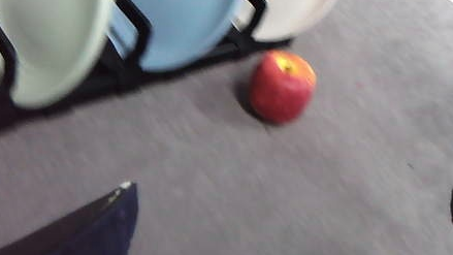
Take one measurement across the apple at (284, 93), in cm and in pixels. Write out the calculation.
Physical span: about 7.0 cm
Endpoints: (255, 66), (303, 111)
Span in pixels = sqrt((303 - 255)^2 + (111 - 66)^2) = 66 px
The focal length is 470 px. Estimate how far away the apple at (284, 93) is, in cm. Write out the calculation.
Depth = focal length * physical span / span in pixels = 470 * 7.0 / 66 = 49.8 cm
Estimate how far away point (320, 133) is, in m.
0.538
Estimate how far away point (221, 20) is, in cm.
43.0
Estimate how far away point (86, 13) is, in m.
0.360
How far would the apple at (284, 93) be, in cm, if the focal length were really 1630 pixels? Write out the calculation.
Depth = focal length * physical span / span in pixels = 1630 * 7.0 / 66 = 172.9 cm
